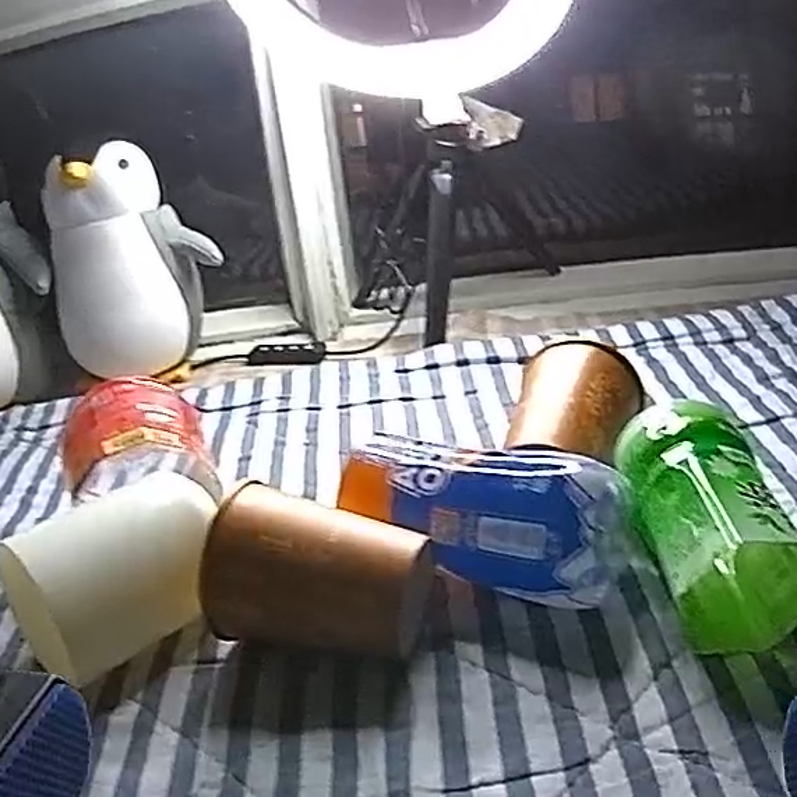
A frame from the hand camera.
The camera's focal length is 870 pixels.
Splitting the image with a vertical line between the white cup seen at (98, 579) and the green bottle seen at (734, 561), is the green bottle seen at (734, 561) in the right or left part?
right
Is the green bottle seen at (734, 561) the wrong answer to 'which is more to the left in this image, the green bottle seen at (734, 561) or the white cup seen at (98, 579)?'
yes
